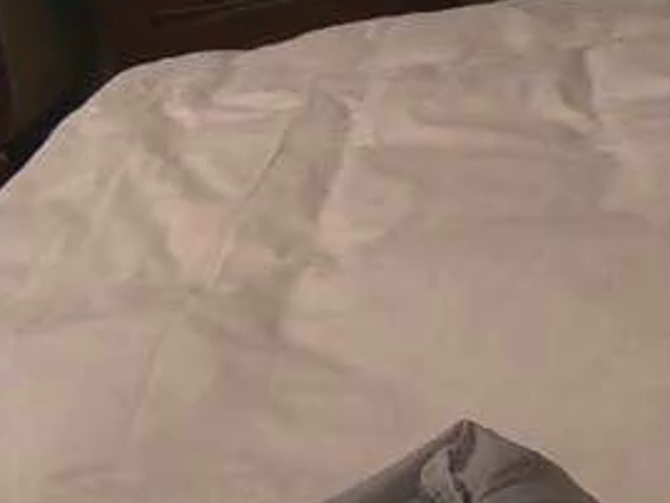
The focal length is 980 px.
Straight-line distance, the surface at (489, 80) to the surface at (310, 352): 62.1 cm.
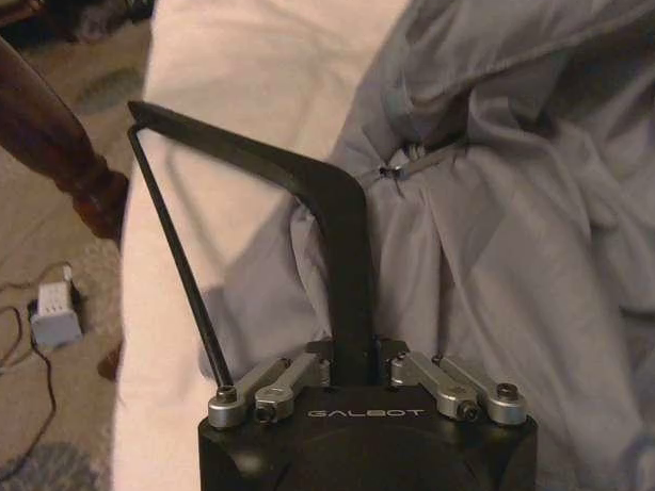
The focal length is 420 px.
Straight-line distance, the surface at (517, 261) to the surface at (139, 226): 30.9 cm.
